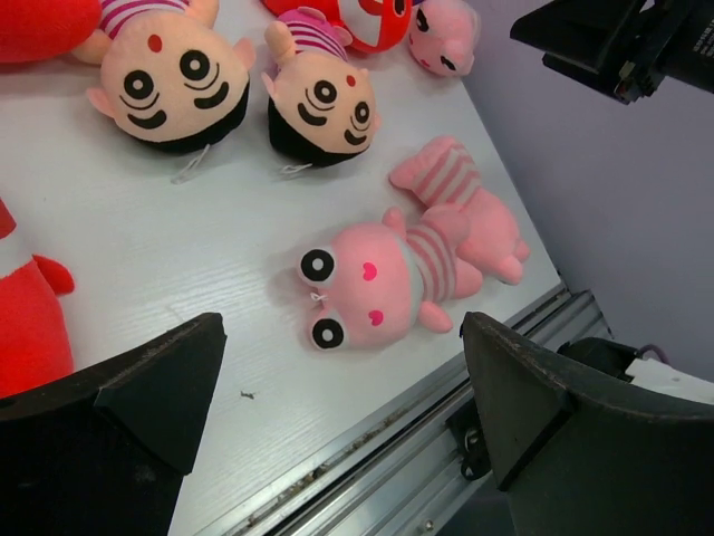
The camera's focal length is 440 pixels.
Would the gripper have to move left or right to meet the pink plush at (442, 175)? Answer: From what I can see, right.
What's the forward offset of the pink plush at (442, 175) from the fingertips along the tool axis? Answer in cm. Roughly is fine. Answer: Close to 32 centimetres.
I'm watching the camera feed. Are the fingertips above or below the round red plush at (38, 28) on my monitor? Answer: In the 2D image, the fingertips are below the round red plush at (38, 28).
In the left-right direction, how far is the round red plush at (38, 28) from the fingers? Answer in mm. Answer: Just about 211 millimetres to the left.
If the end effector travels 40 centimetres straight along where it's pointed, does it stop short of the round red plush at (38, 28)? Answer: no
